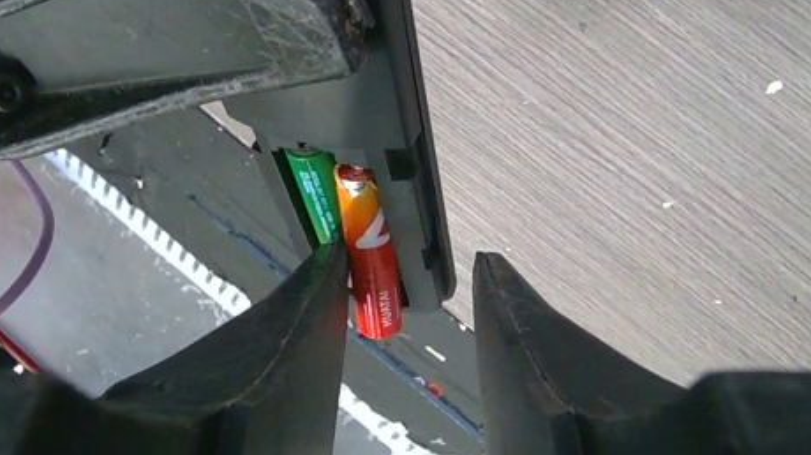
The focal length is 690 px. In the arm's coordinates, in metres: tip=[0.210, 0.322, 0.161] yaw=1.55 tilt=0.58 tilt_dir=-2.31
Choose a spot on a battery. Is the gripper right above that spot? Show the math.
Battery: pixel (374, 263)
Spot straight below the gripper: (409, 257)
Offset right in the image ≈ -0.002 m
Offset up in the image ≈ 0.004 m
Image right, in the arm's axes = (cos(yaw), sin(yaw)) = (cos(1.55), sin(1.55)) = (0.021, 1.000)
Image up, in the arm's axes = (-sin(yaw), cos(yaw)) = (-1.000, 0.021)
Move = offset right * image right + offset up * image up = -0.002 * (0.021, 1.000) + 0.004 * (-1.000, 0.021) = (-0.004, -0.002) m
Target = tip + move = (0.210, 0.322) + (-0.004, -0.002) = (0.206, 0.320) m
Distance to move = sqrt((-0.004)^2 + (-0.002)^2) = 0.004 m
Lined up (within 0.02 m)? 0.004 < 0.02, so yes
